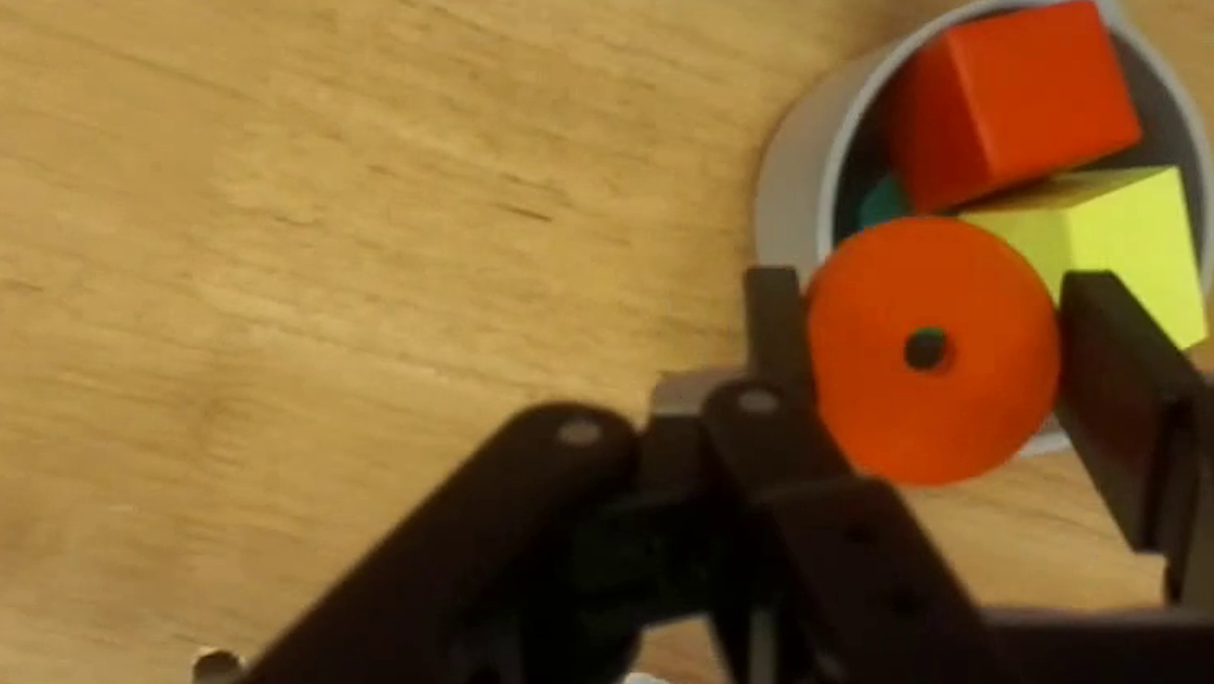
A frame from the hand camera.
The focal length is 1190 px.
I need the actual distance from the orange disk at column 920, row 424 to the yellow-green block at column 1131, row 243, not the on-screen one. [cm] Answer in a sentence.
The distance is about 8 cm.
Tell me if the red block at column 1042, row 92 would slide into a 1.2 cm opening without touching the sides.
no
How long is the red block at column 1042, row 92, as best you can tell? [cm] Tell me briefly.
4 cm, roughly.
